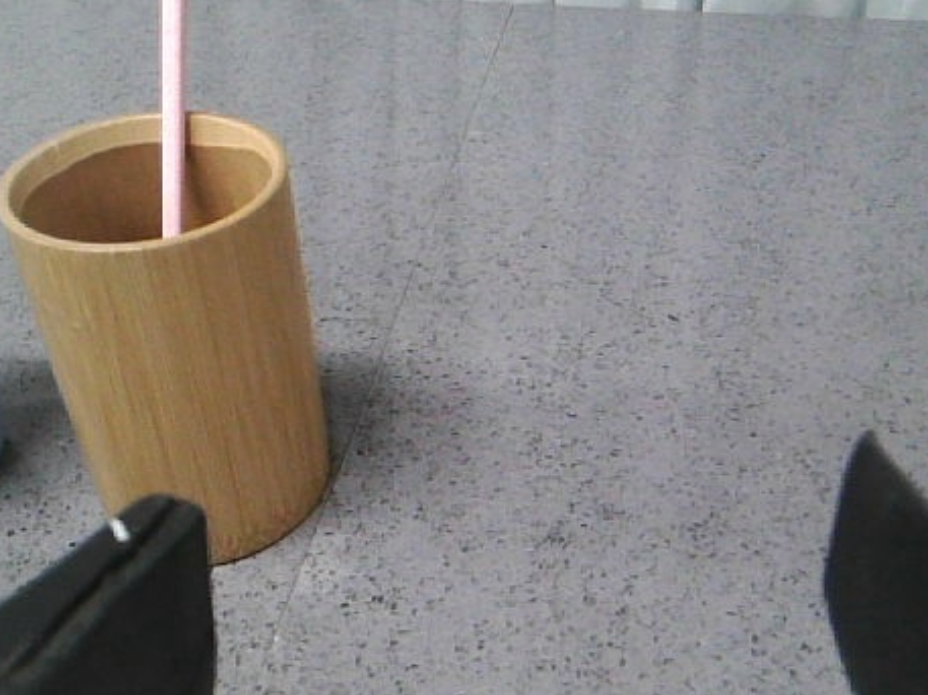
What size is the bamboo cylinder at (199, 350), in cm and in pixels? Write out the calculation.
Physical size ≈ 15.0 cm
Edge pixels: (118, 117), (267, 545)
Apparent size = √((267 - 118)² + (545 - 117)²) = 453 px
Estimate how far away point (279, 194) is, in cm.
29.3
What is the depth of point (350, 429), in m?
0.392
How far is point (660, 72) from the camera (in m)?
0.647
